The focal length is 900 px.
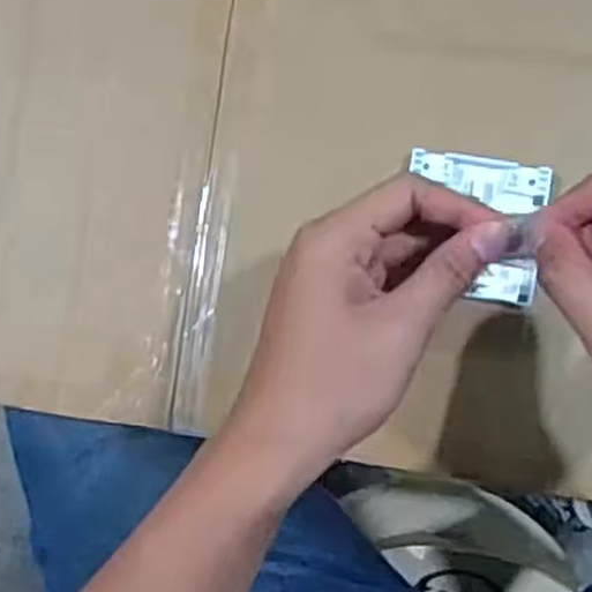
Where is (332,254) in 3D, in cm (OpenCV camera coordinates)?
(1.5, -1.7, 36.7)

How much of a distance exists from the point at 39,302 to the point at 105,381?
7.3 cm

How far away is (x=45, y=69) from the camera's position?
0.62m

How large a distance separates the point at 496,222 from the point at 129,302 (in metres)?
0.29

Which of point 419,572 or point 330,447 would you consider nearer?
point 330,447

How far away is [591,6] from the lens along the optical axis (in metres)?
0.59

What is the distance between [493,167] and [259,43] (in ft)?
0.57

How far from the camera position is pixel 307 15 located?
1.963ft

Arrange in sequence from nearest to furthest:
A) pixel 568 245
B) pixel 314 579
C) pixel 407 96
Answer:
pixel 568 245 < pixel 314 579 < pixel 407 96

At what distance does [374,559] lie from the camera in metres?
0.61

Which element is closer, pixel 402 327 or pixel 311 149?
pixel 402 327

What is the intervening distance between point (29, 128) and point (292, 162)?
7.37 inches

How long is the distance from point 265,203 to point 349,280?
0.814ft

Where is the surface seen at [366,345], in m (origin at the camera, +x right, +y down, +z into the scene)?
(0.028, 0.020, 0.365)

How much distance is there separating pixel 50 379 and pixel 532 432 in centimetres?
31.3

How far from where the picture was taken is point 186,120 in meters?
0.59

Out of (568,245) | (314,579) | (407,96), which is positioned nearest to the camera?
(568,245)

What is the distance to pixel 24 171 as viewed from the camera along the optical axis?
0.63m

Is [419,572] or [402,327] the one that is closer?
[402,327]

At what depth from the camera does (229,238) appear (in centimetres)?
59.4

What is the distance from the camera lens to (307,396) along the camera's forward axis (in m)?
0.37

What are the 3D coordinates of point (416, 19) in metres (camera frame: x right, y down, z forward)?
(0.081, -0.187, 0.607)

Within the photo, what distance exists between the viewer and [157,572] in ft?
1.22
